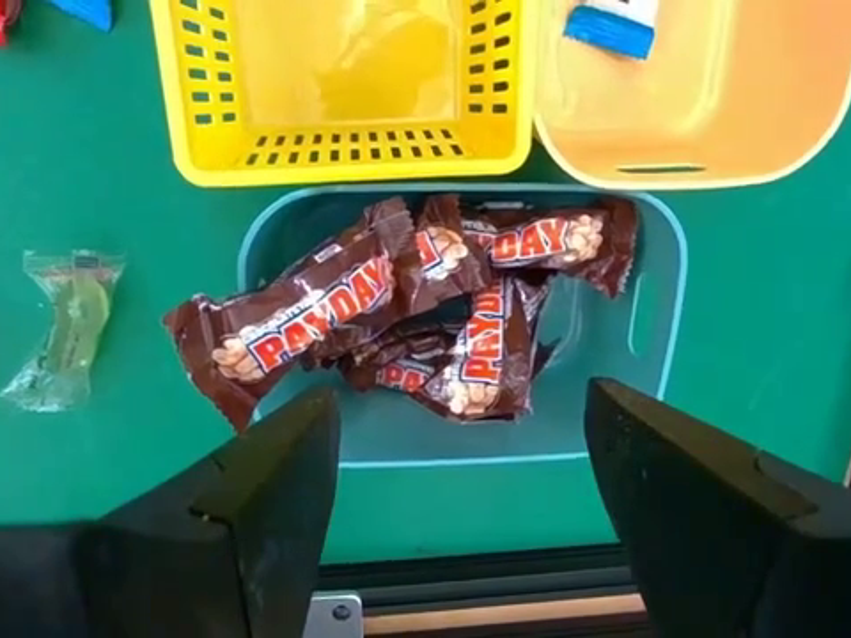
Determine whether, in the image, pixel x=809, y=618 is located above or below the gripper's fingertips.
Pixel x=809, y=618 appears below the gripper's fingertips in the image.
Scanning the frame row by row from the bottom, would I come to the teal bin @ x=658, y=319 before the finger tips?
No.
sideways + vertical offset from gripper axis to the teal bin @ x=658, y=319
Move 9 cm to the right and 2 cm down.
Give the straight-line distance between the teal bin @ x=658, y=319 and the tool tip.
14 cm, roughly.
